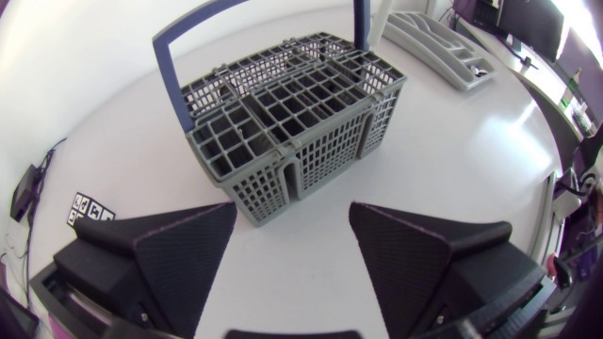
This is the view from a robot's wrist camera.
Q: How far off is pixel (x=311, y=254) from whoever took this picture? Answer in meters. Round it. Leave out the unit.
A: 0.22
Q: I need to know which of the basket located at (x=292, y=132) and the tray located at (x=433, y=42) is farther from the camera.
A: tray
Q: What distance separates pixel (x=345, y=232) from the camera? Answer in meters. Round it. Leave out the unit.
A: 0.23
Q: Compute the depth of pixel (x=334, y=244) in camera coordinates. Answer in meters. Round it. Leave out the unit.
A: 0.22
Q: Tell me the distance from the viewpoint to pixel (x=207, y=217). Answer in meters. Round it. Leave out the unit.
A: 0.07
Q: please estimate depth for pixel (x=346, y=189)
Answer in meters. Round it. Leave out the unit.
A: 0.26
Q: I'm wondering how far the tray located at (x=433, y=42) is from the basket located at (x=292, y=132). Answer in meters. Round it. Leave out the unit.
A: 0.53
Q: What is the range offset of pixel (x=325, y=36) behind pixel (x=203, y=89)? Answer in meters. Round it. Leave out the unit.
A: 0.06
